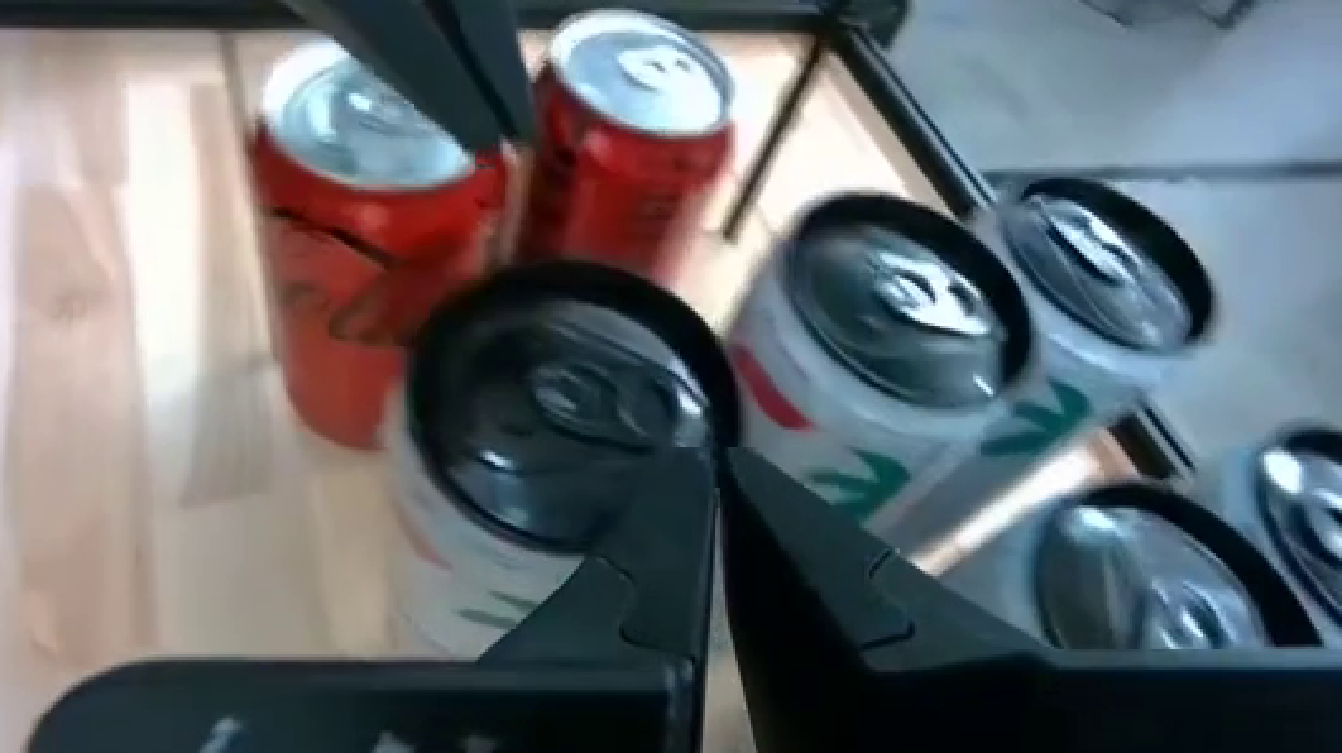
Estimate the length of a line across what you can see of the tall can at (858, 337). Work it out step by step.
Physical span ≈ 5.1 cm
Edge pixels: (761, 268), (985, 428)
Span in pixels = √((985 - 761)² + (428 - 268)²) = 275 px
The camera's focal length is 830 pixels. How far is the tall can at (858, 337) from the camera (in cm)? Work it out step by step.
Distance from the camera = focal length · physical span / span in pixels = 830 · 5.1 / 275 = 15.4 cm
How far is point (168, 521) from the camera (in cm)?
29.1
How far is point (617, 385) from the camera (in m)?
0.130
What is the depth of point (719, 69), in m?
0.246
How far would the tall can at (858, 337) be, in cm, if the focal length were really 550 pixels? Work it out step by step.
Distance from the camera = focal length · physical span / span in pixels = 550 · 5.1 / 275 = 10.2 cm
